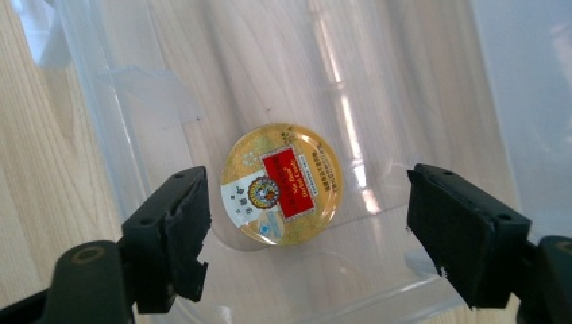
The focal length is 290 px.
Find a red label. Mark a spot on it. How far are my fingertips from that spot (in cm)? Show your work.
Where the fingertips would meet: pixel (308, 179), depth ≈ 11.2 cm
Red label: pixel (282, 184), depth ≈ 16.3 cm
Forward = object depth - fingertip depth = 16.3 - 11.2 = 5.1 cm
Right of the fingertips ≈ -1.0 cm
Down from the fingertips ≈ 0.6 cm
Distance = √(forward² + right² + down²) = √(5.1² + (-1.0)² + 0.6²) = 5.2 cm
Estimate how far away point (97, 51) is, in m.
0.175
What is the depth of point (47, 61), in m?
0.118
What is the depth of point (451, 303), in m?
0.207
